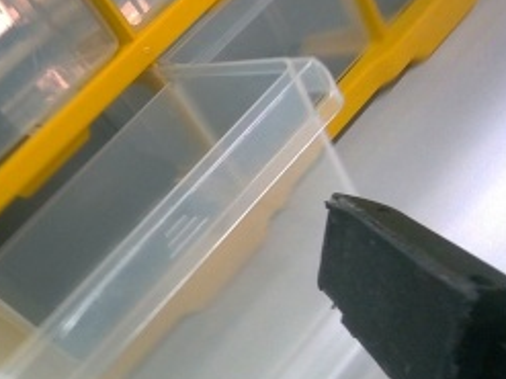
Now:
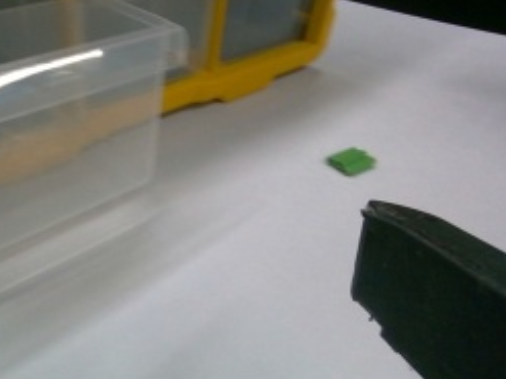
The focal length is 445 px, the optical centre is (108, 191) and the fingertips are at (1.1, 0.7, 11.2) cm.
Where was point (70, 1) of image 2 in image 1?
[170, 87]
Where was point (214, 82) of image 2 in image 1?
[395, 49]
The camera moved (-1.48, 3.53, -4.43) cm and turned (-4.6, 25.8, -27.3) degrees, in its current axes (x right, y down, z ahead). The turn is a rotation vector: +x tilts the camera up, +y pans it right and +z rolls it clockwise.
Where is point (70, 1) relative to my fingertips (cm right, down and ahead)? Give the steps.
In image 1: (170, 87)
Lens distortion: small
Without the rotation = (170, 87) rotated by (4.6, -25.8, 27.3) degrees = (24, 41)
Disparity in x = 24 - 70 = -46 px
Pixels from centre = 24 - 108 = -84 px
Depth = (focal length · move right - pixels from centre · move ahead) / disparity = (445 · (-1.48) - (-84) · (-4.43)) / (-46) = (-658.6 - 372.12) / (-46) = -1030.72 / (-46) = 22.4 cm
Right of the camera = (x - centre x) · depth / focal length = (70 - 108) · 22.4 / 445 = -1.9 cm
Down from the camera = (y - centre y) · depth / focal length = (1 - 191) · 22.4 / 445 = -9.6 cm
From the fingertips = (right, down, depth) - fingertips = (-1.9, -9.6, 22.4) - (1.1, 0.7, 11.2) = (-3.0, -10.3, 11.2) cm
Is that point where the fingertips would close? no
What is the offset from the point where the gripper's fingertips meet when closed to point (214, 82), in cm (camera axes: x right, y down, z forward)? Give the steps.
In image 1: (395, 49)
Lens distortion: small
Without the rotation = (395, 49) rotated by (4.6, -25.8, 27.3) degrees = (205, 121)
Disparity in y = 121 - 82 = 39 px
Pixels from centre = 121 - 191 = -70 px
Depth = (focal length · move down - pixels from centre · move ahead) / disparity = (445 · 3.53 - (-70) · (-4.43)) / 39 = (1570.85 - 310.1) / 39 = 1260.75 / 39 = 32.3 cm
Right of the camera = (x - centre x) · depth / focal length = (214 - 108) · 32.3 / 445 = 7.7 cm
Down from the camera = (y - centre y) · depth / focal length = (82 - 191) · 32.3 / 445 = -7.9 cm
From the fingertips = (right, down, depth) - fingertips = (7.7, -7.9, 32.3) - (1.1, 0.7, 11.2) = (6.6, -8.6, 21.1) cm
Is that point where the fingertips would close? no
